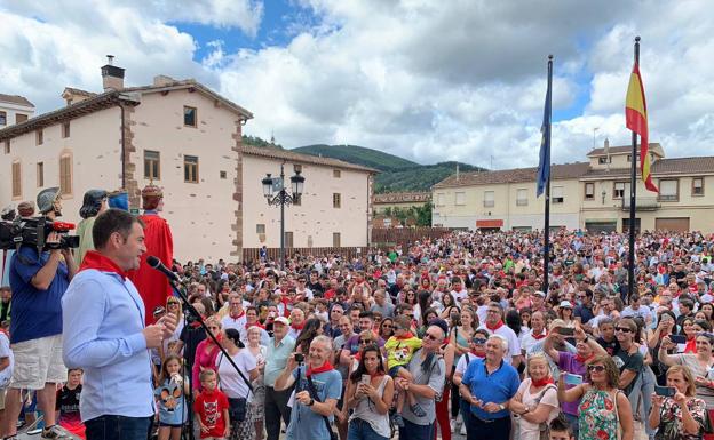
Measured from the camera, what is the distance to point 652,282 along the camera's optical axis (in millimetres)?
12703

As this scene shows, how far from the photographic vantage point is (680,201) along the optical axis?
4369cm

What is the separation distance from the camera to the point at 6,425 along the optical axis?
3.57m

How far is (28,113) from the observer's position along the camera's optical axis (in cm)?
4941

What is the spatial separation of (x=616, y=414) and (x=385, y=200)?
6674cm

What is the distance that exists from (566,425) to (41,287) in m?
4.33

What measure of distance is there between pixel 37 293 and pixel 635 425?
6892mm

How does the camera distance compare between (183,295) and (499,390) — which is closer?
(183,295)

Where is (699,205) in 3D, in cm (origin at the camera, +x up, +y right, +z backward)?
(128, 2941, -4284)

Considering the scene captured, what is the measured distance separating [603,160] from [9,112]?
56816 mm

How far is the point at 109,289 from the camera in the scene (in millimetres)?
2305

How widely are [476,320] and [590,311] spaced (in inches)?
121

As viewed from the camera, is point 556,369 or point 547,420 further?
point 556,369

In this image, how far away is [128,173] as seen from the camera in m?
20.8

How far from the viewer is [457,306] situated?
27.7ft

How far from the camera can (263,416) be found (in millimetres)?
5844

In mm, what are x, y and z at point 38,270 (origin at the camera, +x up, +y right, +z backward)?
(-347, -2198, -3443)

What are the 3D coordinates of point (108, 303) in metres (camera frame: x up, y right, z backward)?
(-0.38, -1.15, -2.30)

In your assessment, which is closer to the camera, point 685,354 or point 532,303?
point 685,354

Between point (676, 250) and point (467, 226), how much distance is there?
102 ft

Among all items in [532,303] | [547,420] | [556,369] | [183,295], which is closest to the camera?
[183,295]

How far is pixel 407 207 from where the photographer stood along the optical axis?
225ft

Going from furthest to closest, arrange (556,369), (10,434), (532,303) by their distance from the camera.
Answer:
(532,303) → (556,369) → (10,434)
